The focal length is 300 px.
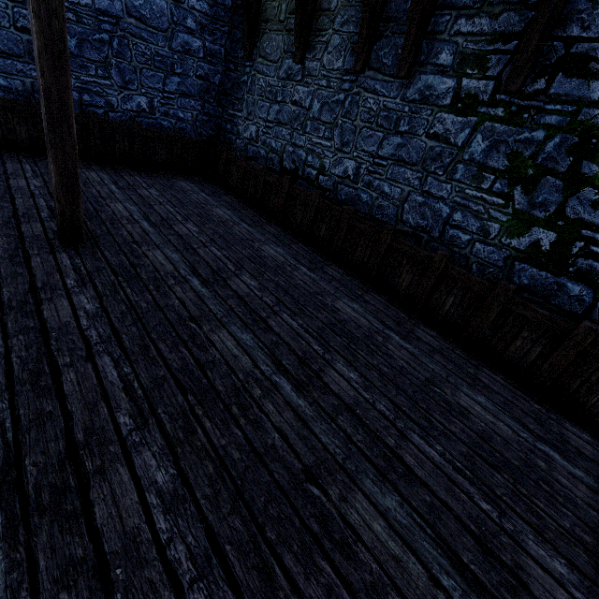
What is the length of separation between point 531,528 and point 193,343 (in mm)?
3221

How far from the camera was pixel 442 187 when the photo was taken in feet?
15.5

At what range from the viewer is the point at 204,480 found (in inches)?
77.4

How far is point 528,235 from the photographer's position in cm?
404

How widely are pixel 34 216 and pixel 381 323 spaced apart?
5.25m

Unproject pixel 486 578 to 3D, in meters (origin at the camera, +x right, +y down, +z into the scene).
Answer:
(1.20, 1.80, 1.92)

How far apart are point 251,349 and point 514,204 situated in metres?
4.01

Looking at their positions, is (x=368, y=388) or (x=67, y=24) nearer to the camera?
(x=368, y=388)

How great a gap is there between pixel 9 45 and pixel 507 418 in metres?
10.3

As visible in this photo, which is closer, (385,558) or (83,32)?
(385,558)

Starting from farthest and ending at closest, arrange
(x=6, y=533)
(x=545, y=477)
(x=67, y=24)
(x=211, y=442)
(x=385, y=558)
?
(x=67, y=24) → (x=545, y=477) → (x=211, y=442) → (x=385, y=558) → (x=6, y=533)

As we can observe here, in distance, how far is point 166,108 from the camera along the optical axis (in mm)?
7824

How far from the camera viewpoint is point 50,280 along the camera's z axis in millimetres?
3232

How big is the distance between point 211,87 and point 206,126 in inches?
38.2

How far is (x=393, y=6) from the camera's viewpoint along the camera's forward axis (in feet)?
15.9

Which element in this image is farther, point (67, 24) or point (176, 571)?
point (67, 24)

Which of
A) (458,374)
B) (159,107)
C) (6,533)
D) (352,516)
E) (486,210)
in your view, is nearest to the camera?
(6,533)

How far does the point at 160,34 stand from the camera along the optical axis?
6984mm

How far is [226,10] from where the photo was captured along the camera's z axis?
7449mm

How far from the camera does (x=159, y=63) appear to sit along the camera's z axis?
7.25 metres

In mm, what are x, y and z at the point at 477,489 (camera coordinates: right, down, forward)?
(1471, 1563, 2471)

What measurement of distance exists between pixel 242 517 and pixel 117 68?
29.9ft

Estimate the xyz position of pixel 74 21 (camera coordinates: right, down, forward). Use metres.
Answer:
(-4.56, -5.62, 6.06)
